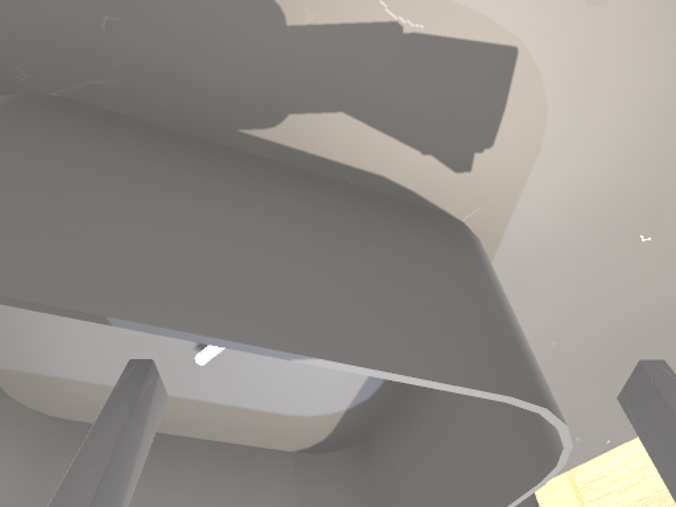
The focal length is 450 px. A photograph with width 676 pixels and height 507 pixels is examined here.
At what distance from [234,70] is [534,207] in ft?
0.385

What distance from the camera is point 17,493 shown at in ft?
0.686

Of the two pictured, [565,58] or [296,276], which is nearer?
[296,276]

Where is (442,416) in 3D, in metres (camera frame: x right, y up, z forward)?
(0.046, -0.071, 0.195)

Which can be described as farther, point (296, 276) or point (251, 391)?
point (251, 391)

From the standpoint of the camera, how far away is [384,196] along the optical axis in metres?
0.162

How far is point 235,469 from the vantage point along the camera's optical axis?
0.829 feet

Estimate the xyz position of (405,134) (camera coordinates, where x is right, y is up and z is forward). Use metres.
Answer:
(0.023, 0.040, 0.149)

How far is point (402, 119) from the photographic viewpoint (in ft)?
0.477

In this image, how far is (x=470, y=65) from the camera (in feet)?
0.444

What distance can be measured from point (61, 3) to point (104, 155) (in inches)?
1.69

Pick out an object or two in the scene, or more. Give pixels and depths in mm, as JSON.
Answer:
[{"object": "bin", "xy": [260, 289], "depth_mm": 104}]

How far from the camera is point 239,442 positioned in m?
0.263

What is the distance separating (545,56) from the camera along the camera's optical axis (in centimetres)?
13.5

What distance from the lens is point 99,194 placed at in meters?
0.109

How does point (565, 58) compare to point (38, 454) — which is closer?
point (565, 58)

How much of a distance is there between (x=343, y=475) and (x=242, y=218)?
0.198 meters

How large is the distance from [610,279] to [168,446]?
0.241m
